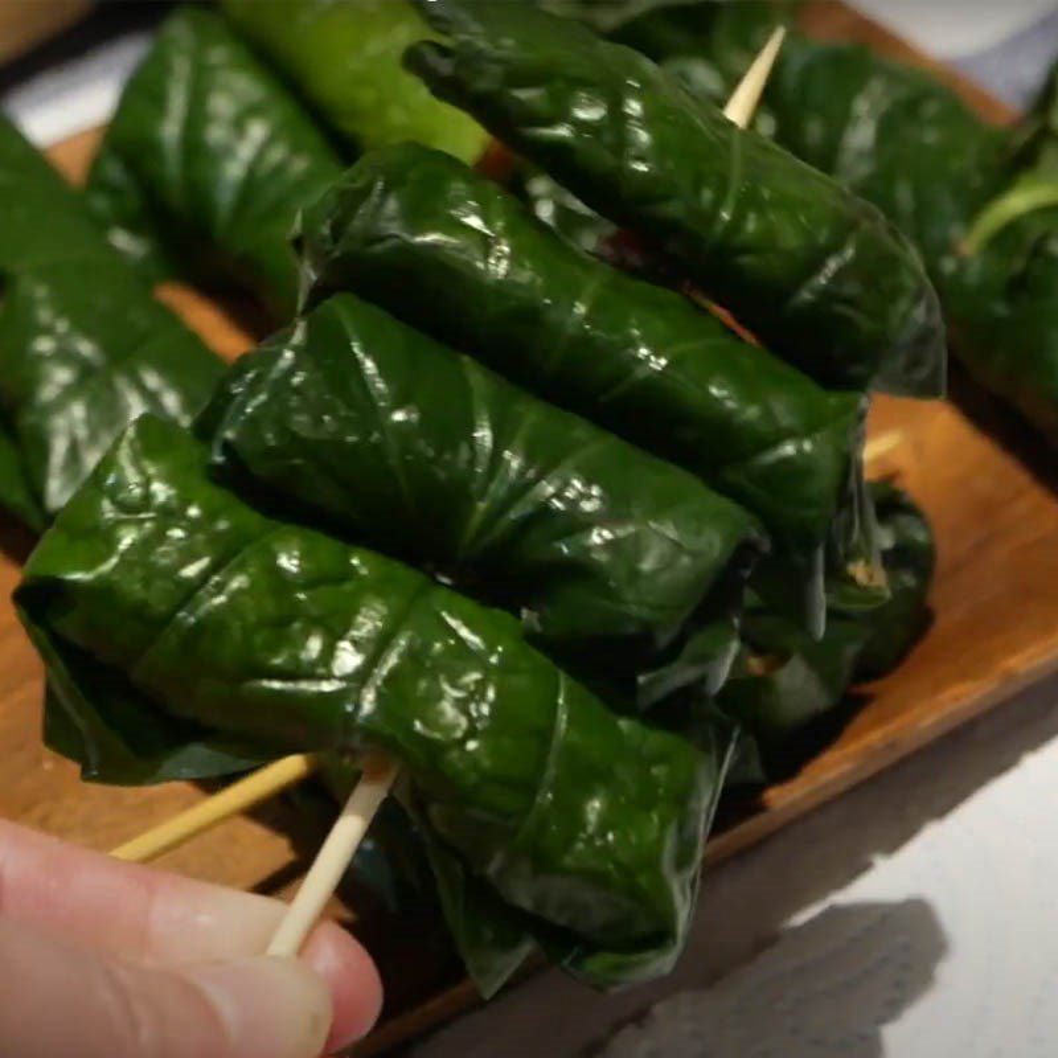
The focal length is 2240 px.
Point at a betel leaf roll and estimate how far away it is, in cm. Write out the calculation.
Location: (376, 687)
Edges: (64, 512), (693, 872)
Apparent size = √((693 - 64)² + (872 - 512)²) = 725 px
Real size ≈ 7.6 cm
Depth = focal length × real size / apparent size = 2240 × 7.6 / 725 = 23.5 cm
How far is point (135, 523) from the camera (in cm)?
24.0
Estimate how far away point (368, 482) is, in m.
0.24
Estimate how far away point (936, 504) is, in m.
0.34
